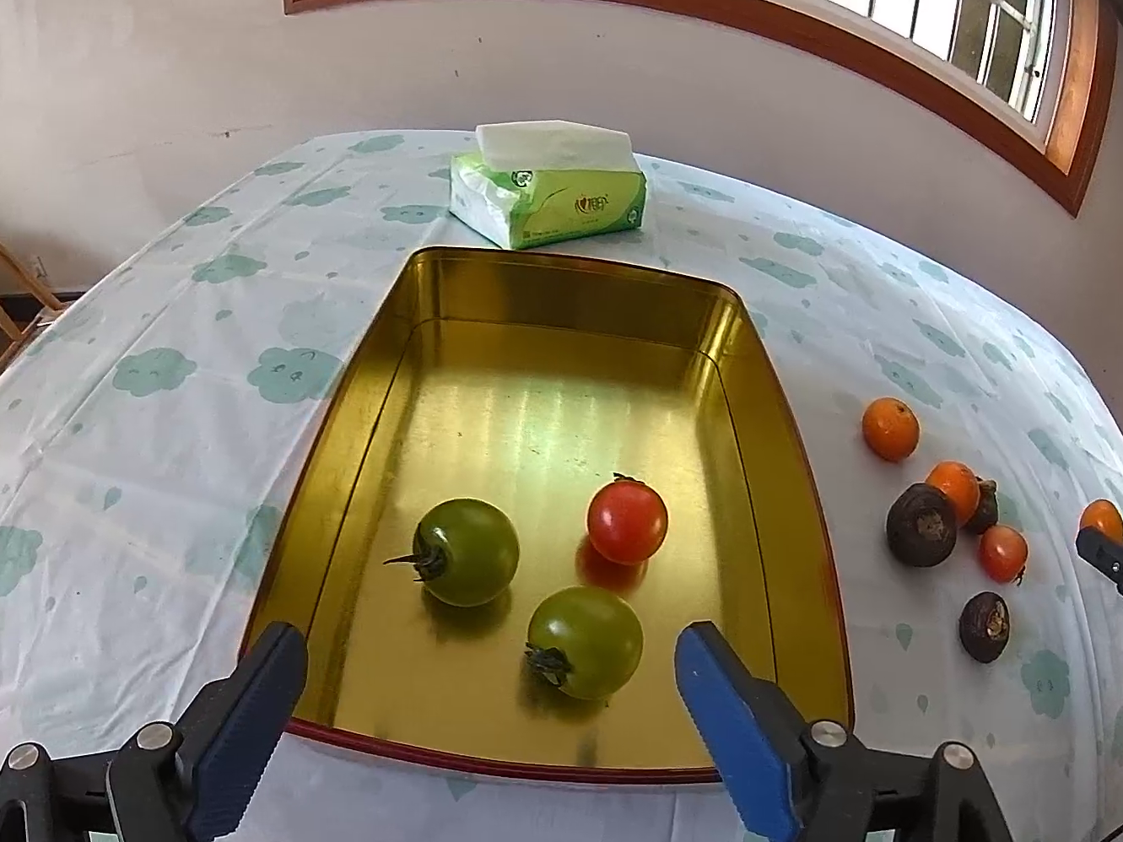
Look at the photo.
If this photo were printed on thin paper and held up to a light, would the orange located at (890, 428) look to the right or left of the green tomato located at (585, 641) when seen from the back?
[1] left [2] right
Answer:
1
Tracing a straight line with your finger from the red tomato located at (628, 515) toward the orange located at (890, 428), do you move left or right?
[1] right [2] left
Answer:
1
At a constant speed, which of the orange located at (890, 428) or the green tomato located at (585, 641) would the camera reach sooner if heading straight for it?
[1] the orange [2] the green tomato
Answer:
2
